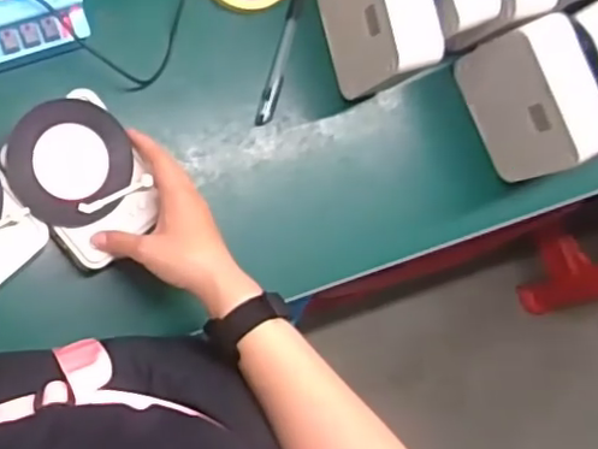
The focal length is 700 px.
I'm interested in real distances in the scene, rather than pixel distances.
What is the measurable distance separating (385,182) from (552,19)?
185mm

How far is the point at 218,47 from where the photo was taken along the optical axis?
25.36 inches

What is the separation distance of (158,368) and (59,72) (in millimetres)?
298

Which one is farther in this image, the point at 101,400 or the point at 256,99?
the point at 256,99

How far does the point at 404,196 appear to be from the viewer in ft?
2.41

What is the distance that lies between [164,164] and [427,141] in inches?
11.56

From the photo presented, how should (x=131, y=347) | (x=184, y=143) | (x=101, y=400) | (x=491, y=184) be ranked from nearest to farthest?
(x=101, y=400), (x=131, y=347), (x=184, y=143), (x=491, y=184)

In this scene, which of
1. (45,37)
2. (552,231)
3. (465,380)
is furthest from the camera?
(465,380)

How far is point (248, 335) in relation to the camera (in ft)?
1.63

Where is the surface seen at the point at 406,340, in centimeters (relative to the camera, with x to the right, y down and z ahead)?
(23.3, 27.1, 170.2)

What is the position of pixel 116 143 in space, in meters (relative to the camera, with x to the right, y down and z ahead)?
(-0.148, -0.066, 0.556)

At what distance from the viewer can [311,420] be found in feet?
1.51

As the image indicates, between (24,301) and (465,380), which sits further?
(465,380)

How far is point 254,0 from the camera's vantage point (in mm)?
658

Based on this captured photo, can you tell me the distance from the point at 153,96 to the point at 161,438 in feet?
1.21

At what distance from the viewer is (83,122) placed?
0.55m

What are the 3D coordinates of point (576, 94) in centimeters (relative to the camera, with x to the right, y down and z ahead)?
(21.6, -10.3, 65.8)

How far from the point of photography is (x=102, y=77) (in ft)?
1.98

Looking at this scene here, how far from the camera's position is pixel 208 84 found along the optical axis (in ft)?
2.10

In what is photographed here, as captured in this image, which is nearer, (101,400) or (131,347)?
(101,400)

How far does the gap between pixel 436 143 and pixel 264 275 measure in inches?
8.35

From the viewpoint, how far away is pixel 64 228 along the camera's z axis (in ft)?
1.77

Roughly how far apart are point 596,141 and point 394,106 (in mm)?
166
